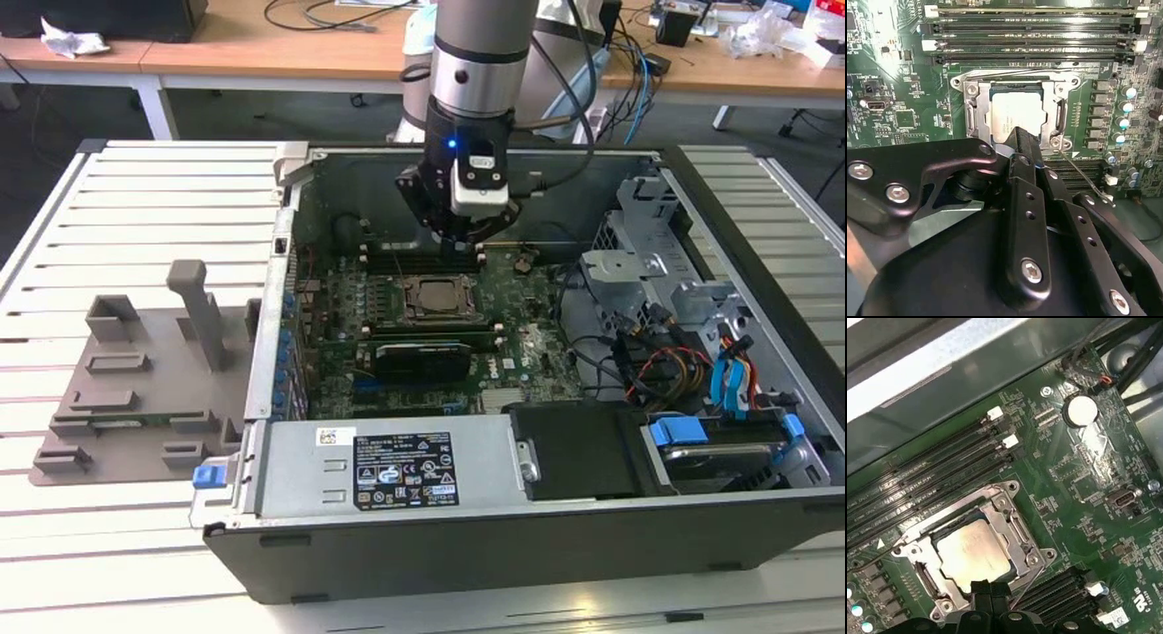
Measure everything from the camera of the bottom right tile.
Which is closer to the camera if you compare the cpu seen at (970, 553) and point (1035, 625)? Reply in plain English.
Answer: Point (1035, 625) is nearer the lens.
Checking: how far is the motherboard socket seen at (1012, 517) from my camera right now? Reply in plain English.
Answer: Roughly 0.225 m from the viewpoint.
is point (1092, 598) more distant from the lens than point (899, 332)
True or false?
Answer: true
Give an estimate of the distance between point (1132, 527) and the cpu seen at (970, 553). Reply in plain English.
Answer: I'd say 0.119 m.
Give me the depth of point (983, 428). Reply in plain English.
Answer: About 0.220 m.
